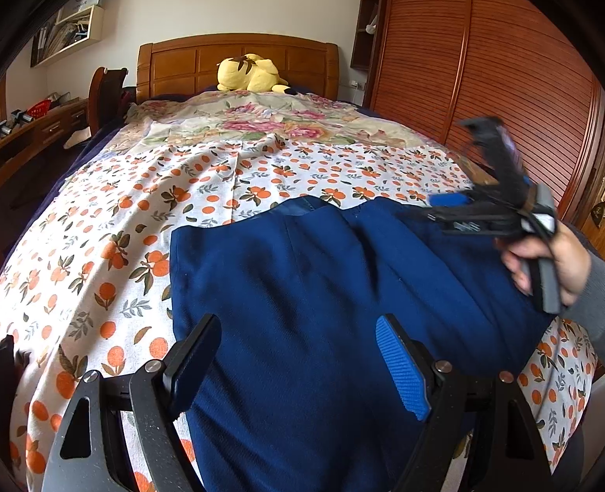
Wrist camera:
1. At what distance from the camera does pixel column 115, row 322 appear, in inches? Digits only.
7.0
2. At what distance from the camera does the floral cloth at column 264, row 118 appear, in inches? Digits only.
35.7
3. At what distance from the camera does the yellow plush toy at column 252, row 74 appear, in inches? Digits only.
46.1
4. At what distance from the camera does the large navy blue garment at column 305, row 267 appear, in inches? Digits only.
9.5
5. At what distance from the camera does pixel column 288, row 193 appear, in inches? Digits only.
15.9
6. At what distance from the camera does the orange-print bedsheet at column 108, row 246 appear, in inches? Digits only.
8.5
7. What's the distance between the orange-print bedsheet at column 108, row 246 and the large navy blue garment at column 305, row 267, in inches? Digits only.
9.2
